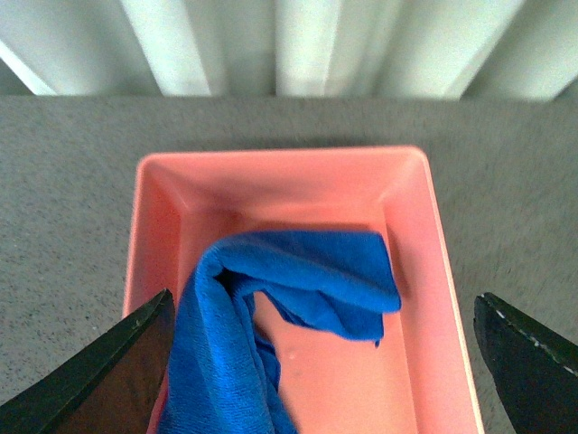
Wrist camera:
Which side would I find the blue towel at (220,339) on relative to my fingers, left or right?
left
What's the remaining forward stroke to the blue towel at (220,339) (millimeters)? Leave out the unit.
113
